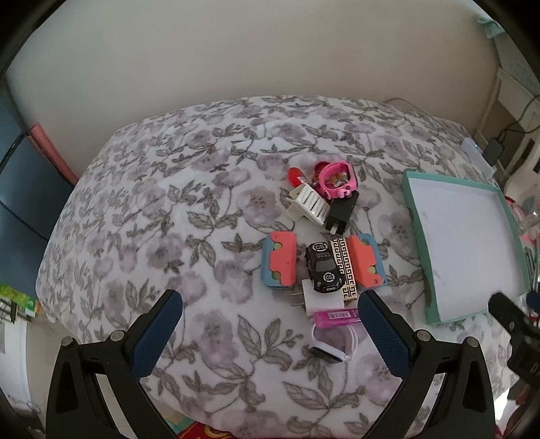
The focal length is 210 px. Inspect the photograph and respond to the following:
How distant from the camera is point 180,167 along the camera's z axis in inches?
15.01

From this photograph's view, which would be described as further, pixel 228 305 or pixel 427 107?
pixel 427 107

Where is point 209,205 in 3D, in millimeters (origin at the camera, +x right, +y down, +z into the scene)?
(-94, -42, 320)

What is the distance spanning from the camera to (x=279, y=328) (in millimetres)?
220

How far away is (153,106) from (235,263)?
0.665 metres

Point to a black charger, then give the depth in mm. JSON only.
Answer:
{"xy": [342, 212], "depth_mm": 240}

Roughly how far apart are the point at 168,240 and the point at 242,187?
0.146 metres

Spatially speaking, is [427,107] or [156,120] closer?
[427,107]

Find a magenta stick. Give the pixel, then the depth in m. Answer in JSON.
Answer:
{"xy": [336, 317], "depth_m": 0.189}

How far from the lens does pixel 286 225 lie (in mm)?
284

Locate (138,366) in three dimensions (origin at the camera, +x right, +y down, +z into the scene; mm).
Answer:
(-50, 52, 55)

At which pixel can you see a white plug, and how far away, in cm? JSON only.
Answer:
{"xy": [319, 298], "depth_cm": 20.6}

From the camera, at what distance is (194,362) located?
207 mm

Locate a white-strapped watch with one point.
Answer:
[332, 344]

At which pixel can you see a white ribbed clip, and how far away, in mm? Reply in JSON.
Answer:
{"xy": [309, 202], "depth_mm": 245}

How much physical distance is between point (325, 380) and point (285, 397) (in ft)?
0.161

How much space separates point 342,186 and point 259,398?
10.55 inches

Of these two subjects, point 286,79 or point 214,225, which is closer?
point 214,225

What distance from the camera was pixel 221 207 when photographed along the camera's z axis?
0.314 meters

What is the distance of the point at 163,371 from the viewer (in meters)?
0.201

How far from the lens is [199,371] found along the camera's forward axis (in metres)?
0.200

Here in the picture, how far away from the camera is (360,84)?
1.352 feet

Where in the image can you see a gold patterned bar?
(343, 267)
